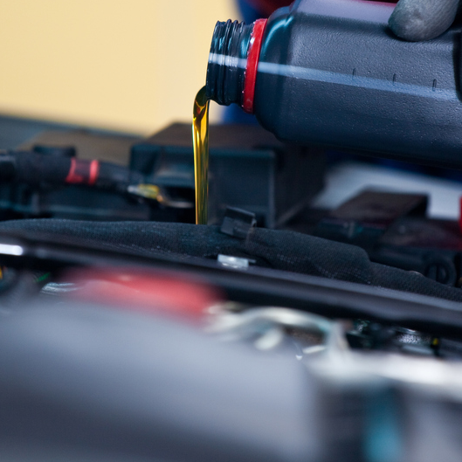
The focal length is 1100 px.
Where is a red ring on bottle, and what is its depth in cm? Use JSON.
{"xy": [253, 65], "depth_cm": 46.4}
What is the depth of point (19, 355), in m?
0.290
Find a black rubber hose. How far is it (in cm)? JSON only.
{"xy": [17, 168], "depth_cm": 53.8}
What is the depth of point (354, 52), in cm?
45.0
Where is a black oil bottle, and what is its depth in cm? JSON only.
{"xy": [429, 117], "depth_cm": 45.2}
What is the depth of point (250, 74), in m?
0.465
